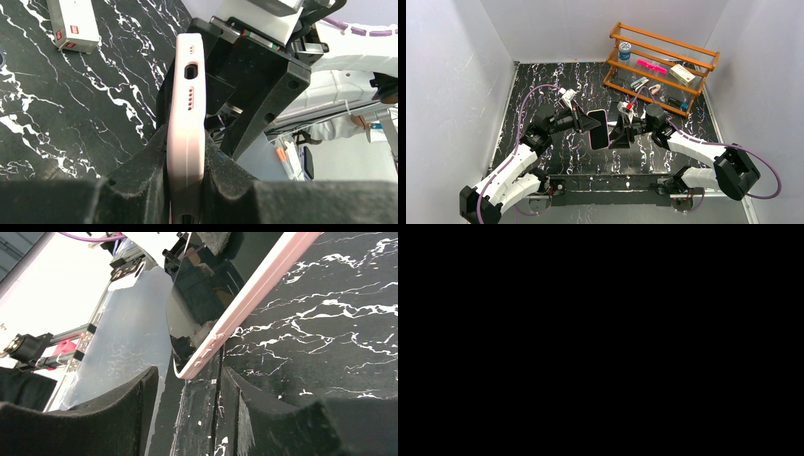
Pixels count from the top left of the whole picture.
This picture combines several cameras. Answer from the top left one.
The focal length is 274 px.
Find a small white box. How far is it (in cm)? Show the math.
Pixel: (71, 9)
Opposite edges: (50, 14), (92, 7)
Span in the image = sqrt((92 - 50)**2 + (14 - 7)**2) = 43 px
Physical span ~ 6.1 cm
Depth = focal length * physical span / span in the image = 274 * 6.1 / 43 = 38.9 cm
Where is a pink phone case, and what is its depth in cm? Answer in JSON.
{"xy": [188, 94], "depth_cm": 10.3}
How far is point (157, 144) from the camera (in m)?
0.108
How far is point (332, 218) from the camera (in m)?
0.032
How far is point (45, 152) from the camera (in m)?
0.334
